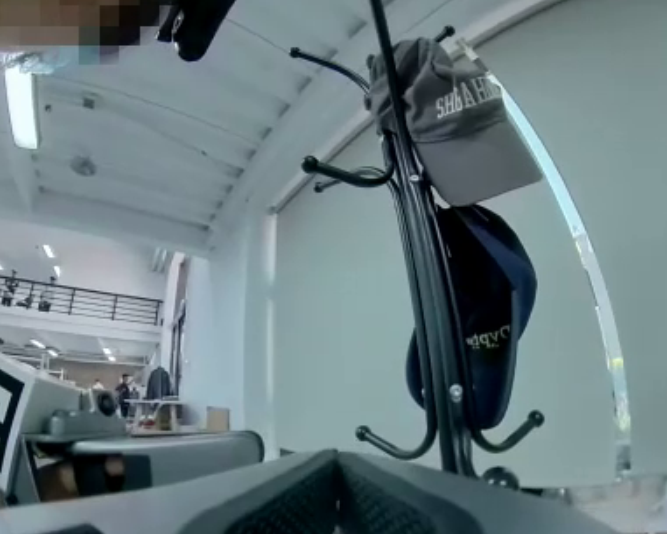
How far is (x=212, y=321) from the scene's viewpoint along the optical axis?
2347 millimetres

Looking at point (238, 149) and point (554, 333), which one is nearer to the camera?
point (554, 333)

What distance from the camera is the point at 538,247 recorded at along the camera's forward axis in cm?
71.6

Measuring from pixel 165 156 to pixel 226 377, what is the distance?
188.4 cm

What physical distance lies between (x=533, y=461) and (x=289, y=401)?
4.279 ft

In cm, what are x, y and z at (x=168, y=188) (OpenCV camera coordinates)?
(-156.1, -80.8, 236.7)

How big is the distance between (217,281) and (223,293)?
0.943 ft

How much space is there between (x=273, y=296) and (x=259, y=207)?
806 millimetres

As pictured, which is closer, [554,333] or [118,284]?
[554,333]

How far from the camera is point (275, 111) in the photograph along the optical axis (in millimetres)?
1831

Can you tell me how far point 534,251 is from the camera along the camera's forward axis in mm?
724

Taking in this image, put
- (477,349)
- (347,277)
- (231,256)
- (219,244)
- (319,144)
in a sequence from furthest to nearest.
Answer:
1. (219,244)
2. (231,256)
3. (319,144)
4. (347,277)
5. (477,349)

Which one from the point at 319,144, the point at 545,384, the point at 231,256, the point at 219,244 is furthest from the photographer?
the point at 219,244

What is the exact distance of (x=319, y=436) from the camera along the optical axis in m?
1.190

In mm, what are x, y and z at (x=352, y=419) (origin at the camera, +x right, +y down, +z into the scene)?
(85, 689, 1068)

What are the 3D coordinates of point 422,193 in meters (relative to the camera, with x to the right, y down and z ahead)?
(0.102, -0.088, 0.303)

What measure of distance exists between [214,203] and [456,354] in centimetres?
286.9

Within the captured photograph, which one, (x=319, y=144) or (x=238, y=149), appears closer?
(x=319, y=144)

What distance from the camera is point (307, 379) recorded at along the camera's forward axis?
138.5cm

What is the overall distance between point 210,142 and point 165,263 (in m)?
4.972

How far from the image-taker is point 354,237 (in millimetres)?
1393

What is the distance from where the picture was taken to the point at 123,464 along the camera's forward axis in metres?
0.089

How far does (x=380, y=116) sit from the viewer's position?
0.359m
